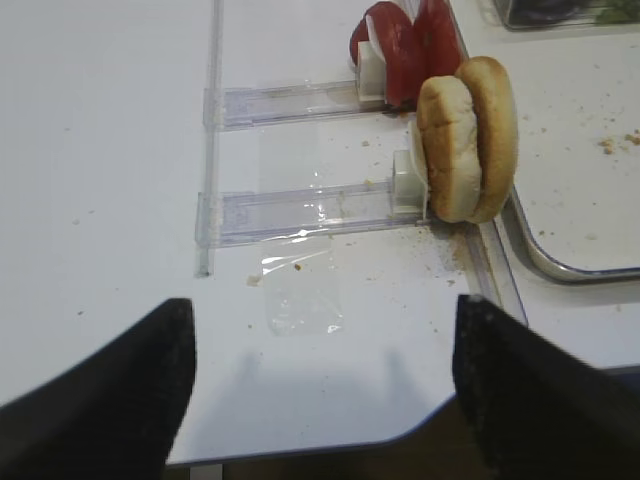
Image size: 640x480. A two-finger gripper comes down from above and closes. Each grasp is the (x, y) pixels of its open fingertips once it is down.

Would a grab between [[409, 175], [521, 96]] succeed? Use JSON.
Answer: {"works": true}

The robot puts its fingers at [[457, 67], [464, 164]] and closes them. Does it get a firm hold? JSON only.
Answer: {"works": false, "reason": "finger_hits_object"}

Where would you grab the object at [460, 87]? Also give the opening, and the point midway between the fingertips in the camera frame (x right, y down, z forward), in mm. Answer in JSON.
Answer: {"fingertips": [[404, 115], [528, 144]], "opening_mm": 68, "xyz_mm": [79, -48, 272]}

